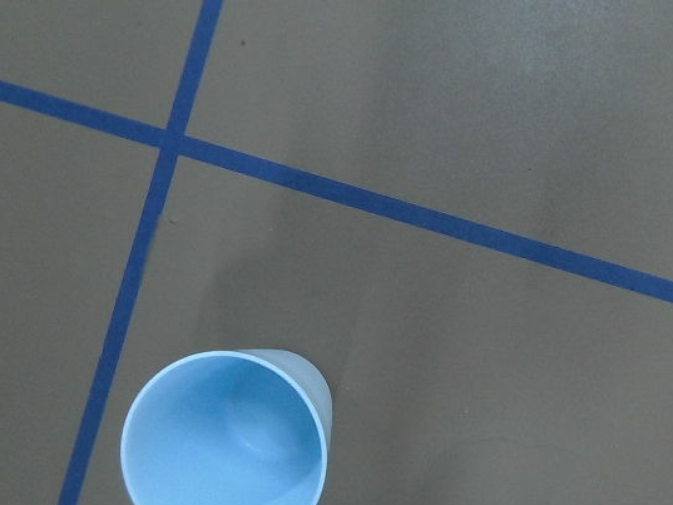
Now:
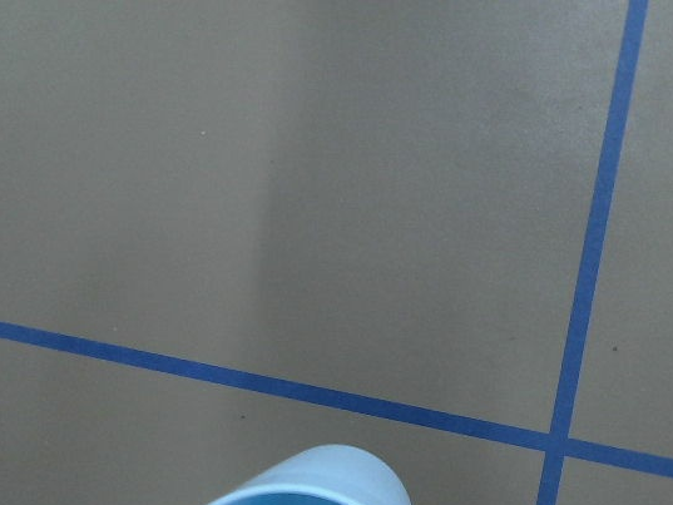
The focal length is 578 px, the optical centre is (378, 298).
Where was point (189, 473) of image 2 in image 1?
out of view
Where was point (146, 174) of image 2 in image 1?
out of view
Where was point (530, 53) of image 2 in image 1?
out of view
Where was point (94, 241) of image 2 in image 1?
out of view
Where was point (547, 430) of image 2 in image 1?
[164, 126]
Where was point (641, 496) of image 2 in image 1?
[250, 203]
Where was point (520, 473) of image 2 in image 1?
[132, 169]
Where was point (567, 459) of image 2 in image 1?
[179, 158]
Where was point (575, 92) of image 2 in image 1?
out of view
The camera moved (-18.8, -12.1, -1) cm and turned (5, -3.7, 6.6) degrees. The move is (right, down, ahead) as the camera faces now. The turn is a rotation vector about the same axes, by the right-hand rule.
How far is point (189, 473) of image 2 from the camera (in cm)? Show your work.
Match in image 1: out of view, so can't triangulate
Estimated depth: about 33.9 cm
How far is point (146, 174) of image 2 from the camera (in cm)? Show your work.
Match in image 1: out of view, so can't triangulate
Estimated depth: about 34.8 cm
